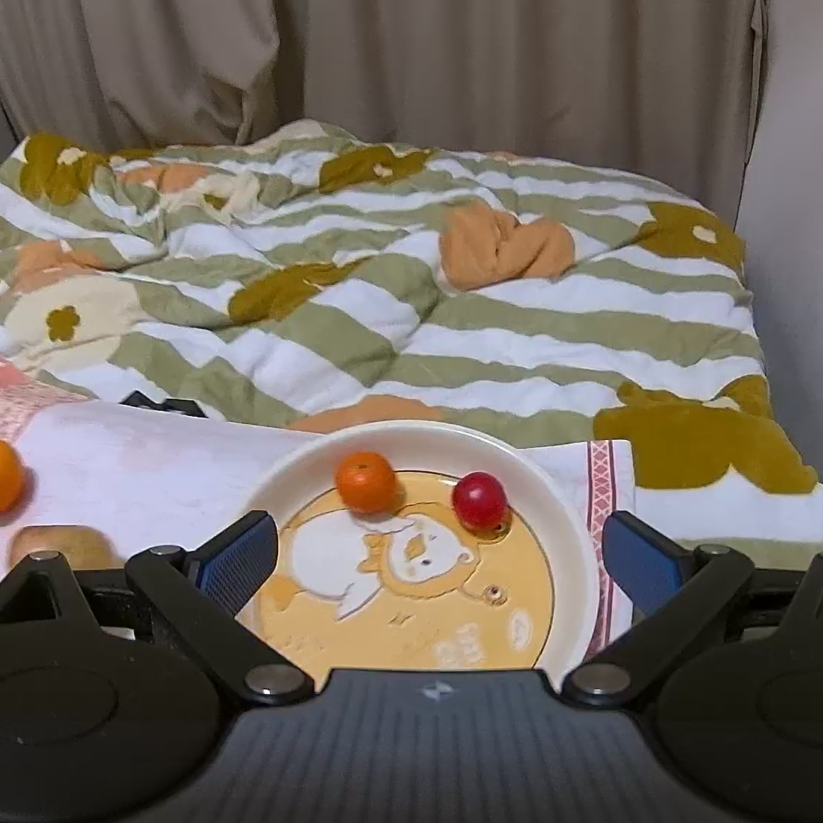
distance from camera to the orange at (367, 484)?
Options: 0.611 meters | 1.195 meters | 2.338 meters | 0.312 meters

0.312 meters

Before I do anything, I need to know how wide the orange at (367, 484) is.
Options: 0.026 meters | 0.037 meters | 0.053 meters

0.037 meters

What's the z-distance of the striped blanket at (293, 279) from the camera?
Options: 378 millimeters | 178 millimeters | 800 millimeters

800 millimeters

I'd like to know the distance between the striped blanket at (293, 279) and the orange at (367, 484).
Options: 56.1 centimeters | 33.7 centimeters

56.1 centimeters

